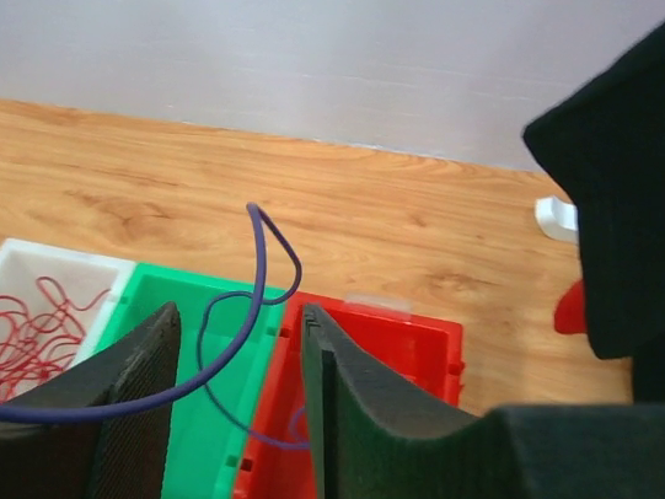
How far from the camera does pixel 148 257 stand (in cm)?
49.0

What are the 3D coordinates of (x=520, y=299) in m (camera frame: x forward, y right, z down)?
(0.470, 0.156, 0.042)

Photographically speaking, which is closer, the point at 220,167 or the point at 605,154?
the point at 605,154

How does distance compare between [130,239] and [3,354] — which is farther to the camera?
[130,239]

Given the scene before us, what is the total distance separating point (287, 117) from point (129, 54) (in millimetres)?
182

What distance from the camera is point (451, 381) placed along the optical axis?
0.342 metres

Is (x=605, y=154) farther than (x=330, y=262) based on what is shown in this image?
No

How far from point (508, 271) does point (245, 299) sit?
0.786 ft

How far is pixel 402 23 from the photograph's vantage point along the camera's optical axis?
461mm

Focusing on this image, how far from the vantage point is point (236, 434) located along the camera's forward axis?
0.317 meters

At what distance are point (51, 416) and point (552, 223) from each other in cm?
49.0

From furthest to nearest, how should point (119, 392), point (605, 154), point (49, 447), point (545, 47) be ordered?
point (545, 47), point (605, 154), point (119, 392), point (49, 447)

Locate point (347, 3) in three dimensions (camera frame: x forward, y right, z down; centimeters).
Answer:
(45.5, 1.1, -21.1)

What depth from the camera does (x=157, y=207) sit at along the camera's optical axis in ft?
1.735

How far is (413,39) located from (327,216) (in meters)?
0.176

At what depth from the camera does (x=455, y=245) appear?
1.652 feet

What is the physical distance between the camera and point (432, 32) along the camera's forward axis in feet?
1.514

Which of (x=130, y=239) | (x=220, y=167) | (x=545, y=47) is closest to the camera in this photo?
(x=545, y=47)

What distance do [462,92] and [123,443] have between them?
1.576 ft

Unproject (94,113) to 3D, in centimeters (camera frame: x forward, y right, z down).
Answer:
(61.6, -29.3, -16.8)

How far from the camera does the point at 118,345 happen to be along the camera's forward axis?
10.4 cm

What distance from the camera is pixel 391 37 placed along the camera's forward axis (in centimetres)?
47.2

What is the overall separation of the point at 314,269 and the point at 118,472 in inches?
16.06
